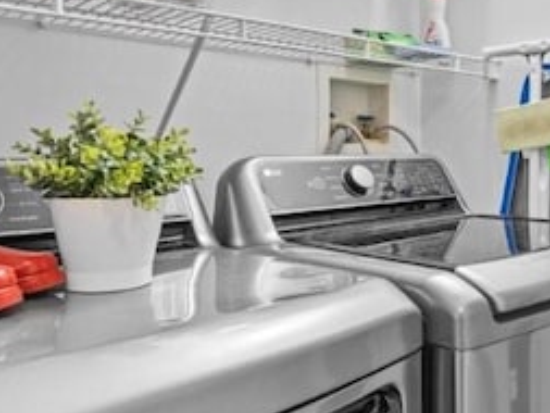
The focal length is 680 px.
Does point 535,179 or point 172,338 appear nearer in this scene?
point 172,338

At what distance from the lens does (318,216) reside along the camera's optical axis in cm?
133

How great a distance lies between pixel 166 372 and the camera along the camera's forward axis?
57cm

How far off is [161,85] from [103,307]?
2.76 ft

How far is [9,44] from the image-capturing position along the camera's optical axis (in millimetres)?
1330

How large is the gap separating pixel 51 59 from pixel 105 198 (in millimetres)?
648

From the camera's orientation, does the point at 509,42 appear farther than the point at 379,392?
Yes

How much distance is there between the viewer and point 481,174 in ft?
5.93

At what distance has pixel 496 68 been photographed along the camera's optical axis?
1772mm

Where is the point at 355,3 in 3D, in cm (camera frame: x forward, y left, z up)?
(181, -22, 55)

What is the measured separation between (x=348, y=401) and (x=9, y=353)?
0.30 meters

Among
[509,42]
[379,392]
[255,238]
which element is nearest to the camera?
[379,392]

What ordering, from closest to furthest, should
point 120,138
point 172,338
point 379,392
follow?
point 172,338, point 379,392, point 120,138

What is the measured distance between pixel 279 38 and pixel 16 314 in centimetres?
99

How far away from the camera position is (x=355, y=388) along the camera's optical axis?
0.69 m

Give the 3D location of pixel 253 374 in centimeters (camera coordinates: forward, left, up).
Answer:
(61, 1, -14)

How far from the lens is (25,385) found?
529mm

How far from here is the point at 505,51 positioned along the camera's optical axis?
5.49 ft

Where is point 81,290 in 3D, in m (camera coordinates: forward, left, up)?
(0.83, 0.20, -0.09)

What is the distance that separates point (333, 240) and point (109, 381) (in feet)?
2.21

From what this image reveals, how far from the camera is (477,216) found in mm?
1493

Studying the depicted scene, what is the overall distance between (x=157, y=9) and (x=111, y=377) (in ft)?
2.66

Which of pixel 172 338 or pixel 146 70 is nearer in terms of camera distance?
pixel 172 338
